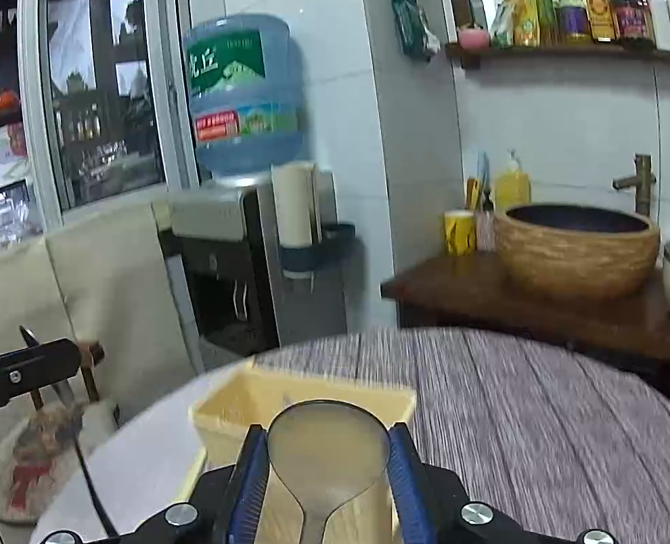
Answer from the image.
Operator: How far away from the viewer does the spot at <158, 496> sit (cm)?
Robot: Looks like 36.3 cm.
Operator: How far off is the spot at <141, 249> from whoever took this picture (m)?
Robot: Depth: 0.999 m.
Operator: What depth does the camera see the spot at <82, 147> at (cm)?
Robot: I'd estimate 90.6 cm.
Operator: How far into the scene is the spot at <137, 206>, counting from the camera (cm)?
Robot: Looks like 98.3 cm.
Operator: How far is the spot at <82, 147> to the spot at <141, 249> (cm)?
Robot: The distance is about 32.6 cm.
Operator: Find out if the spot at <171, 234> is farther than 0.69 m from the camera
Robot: yes
